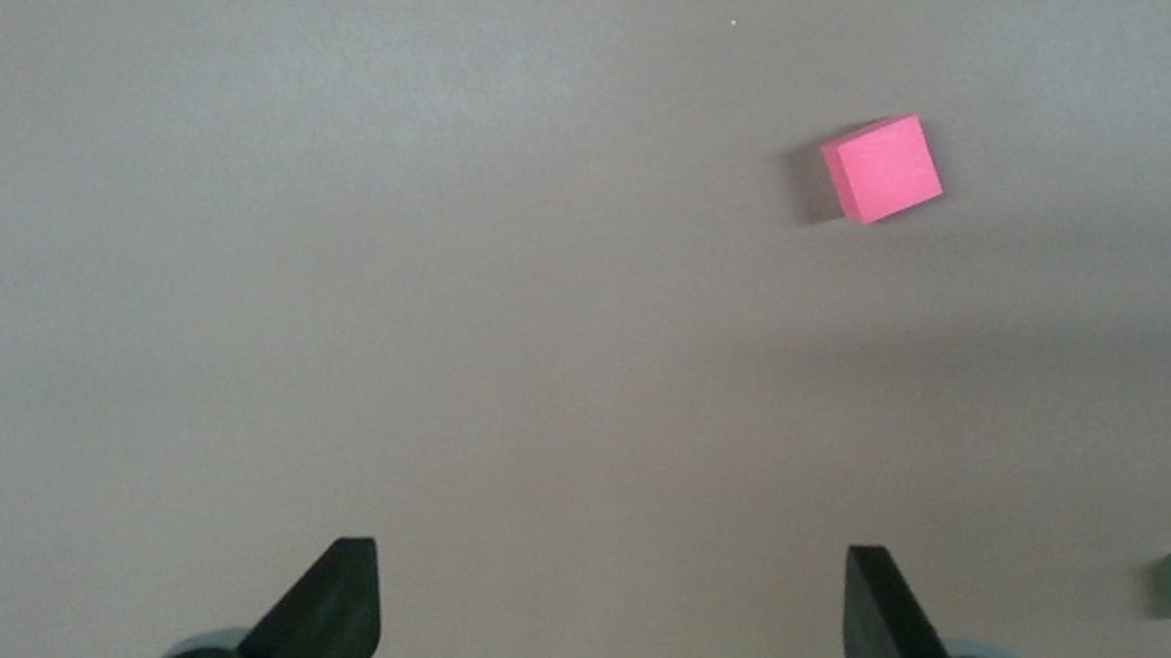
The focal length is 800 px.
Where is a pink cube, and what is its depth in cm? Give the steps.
Location: (882, 167)
Edges: (836, 185), (929, 152)
Apparent size = sqrt((929 - 836)**2 + (185 - 152)**2) = 99 px
Real size ~ 6.7 cm
Depth = focal length * real size / apparent size = 800 * 6.7 / 99 = 54.1 cm
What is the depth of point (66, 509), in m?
0.681
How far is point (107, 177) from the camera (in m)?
0.626
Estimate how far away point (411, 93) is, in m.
0.610
